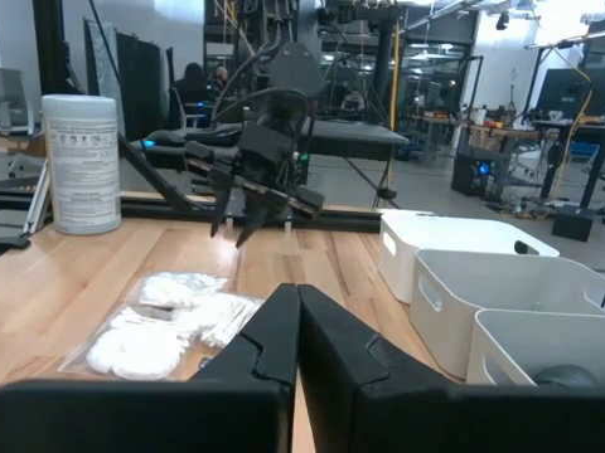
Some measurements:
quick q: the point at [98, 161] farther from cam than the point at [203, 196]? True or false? false
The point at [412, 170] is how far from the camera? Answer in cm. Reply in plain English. Along the camera's viewing axis, the point at [412, 170] is 520.8 cm out.
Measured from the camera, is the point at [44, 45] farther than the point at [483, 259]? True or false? true
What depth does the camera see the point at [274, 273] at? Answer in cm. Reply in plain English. From the look of it, the point at [274, 273] is 55.0 cm from the camera.
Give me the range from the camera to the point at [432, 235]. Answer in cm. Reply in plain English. The z-distance from the camera to the point at [432, 235] is 58.3 cm.
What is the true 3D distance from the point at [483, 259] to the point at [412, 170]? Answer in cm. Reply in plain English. The actual distance between the point at [483, 259] and the point at [412, 170] is close to 491.4 cm.
